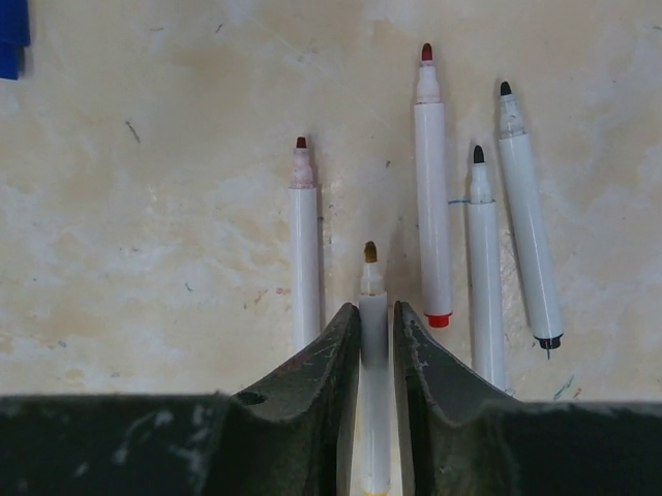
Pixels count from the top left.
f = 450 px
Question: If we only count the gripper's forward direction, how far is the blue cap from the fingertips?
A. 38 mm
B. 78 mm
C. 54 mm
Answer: C

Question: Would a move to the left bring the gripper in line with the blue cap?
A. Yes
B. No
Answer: A

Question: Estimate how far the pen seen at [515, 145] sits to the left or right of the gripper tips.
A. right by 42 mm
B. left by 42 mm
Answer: A

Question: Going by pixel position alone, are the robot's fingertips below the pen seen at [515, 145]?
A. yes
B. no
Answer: A

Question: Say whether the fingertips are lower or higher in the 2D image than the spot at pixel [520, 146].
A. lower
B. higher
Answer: A

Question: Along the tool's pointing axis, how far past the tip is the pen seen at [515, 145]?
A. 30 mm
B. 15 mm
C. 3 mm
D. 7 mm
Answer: A

